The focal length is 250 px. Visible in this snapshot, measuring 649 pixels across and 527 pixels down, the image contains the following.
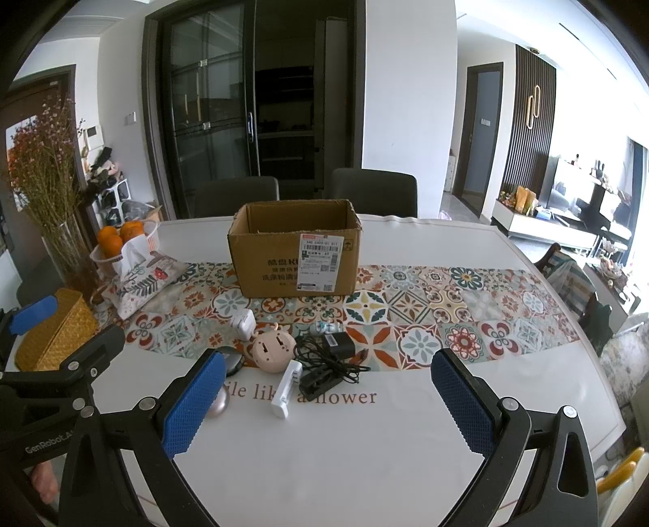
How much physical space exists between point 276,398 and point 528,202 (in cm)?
286.8

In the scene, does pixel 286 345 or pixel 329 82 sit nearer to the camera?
pixel 286 345

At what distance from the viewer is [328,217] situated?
557mm

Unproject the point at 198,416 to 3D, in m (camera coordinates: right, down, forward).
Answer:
(-0.051, 0.054, 0.078)

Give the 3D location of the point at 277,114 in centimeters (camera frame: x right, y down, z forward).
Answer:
(-67.9, -219.7, 277.4)

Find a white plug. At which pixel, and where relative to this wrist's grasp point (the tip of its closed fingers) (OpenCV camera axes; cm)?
(243, 324), offset (-14.2, 3.9, 26.8)

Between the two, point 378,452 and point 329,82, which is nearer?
point 378,452

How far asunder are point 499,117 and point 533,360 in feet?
9.805

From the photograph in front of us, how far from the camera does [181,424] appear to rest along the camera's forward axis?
65 millimetres

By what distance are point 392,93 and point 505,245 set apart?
3.766ft

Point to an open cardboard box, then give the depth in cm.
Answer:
(295, 250), 44.0 cm

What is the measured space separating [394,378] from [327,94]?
1.758m

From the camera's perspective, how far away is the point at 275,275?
1.545ft

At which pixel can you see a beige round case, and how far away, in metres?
[274,350], 0.367 metres

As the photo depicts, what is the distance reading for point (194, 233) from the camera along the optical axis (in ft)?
2.471

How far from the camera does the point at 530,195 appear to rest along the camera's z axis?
1845 millimetres

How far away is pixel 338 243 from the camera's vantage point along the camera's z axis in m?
0.436

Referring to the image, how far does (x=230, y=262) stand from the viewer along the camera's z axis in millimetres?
615

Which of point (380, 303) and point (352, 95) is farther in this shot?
point (352, 95)

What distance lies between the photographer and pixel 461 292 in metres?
0.525
